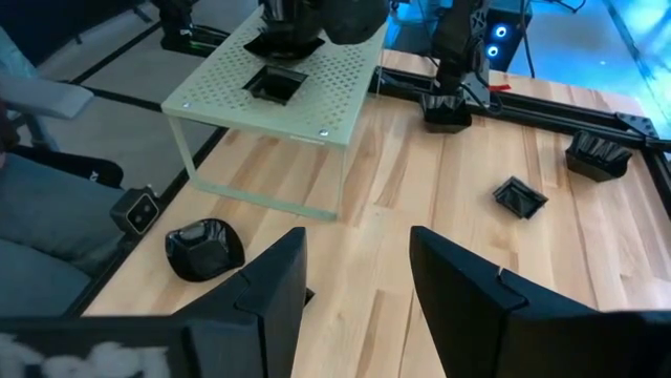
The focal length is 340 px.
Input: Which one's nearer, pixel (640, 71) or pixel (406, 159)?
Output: Looks like pixel (406, 159).
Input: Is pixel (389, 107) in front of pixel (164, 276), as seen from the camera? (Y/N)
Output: N
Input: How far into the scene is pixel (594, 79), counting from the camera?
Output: I'd estimate 241.8 centimeters.
